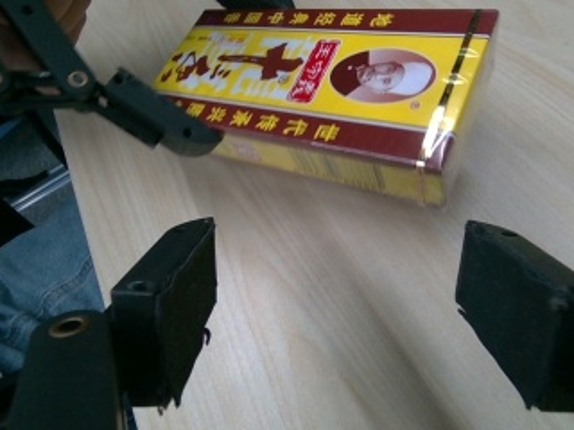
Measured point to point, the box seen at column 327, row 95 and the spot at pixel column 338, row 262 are 6.6 centimetres apart.
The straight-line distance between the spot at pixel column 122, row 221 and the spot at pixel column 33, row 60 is 8.9 centimetres.
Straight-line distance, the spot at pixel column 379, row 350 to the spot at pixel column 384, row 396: 1.5 centimetres.
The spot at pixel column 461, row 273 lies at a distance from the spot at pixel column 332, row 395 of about 6.9 centimetres.
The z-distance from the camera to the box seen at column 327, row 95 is 12.3 centimetres.
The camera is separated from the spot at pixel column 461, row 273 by 9.5 centimetres.
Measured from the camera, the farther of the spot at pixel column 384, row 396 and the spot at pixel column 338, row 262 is the spot at pixel column 338, row 262.
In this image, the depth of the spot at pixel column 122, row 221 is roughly 19.9 centimetres.
